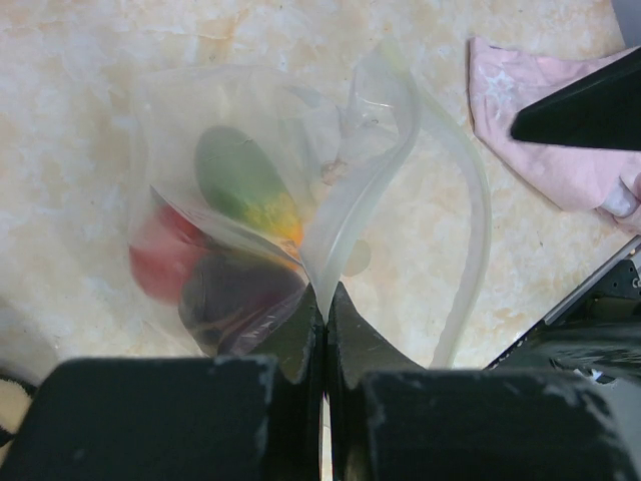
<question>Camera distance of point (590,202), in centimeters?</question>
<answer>46.4</answer>
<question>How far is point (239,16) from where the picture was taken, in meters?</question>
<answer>0.360</answer>
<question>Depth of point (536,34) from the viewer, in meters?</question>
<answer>0.494</answer>
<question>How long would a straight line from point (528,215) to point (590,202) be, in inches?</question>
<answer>2.7</answer>
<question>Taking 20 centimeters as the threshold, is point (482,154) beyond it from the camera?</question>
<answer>Yes</answer>
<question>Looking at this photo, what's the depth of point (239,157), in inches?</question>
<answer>14.2</answer>
